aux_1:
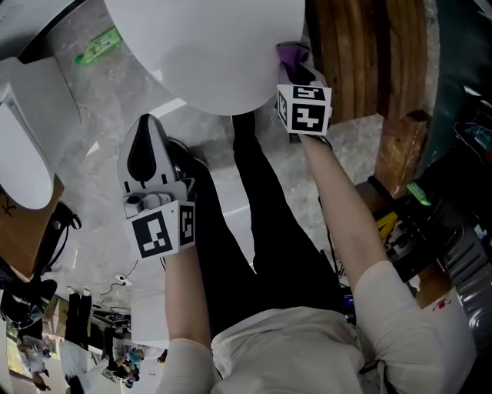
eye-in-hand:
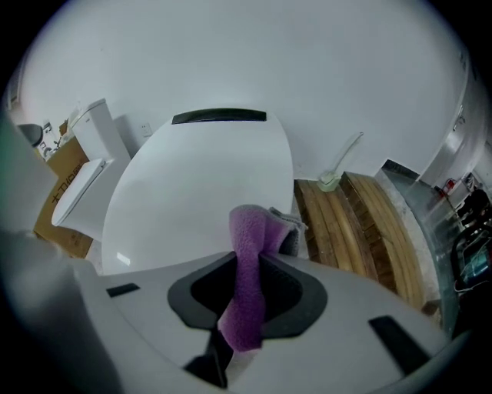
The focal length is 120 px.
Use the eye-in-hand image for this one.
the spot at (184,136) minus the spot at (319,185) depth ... -0.441m
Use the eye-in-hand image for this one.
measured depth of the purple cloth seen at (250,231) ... 0.102m
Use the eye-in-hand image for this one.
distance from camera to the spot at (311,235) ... 0.528m
